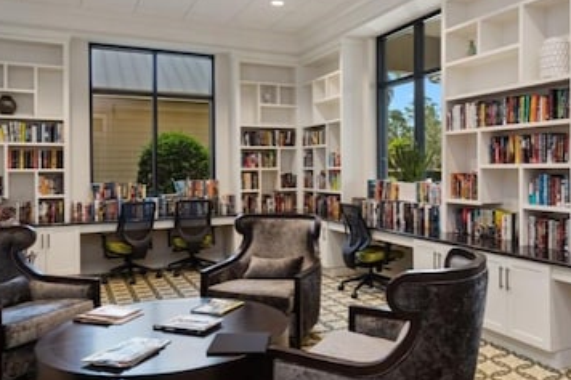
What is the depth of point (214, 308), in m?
3.375
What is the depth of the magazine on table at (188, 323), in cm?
299.9
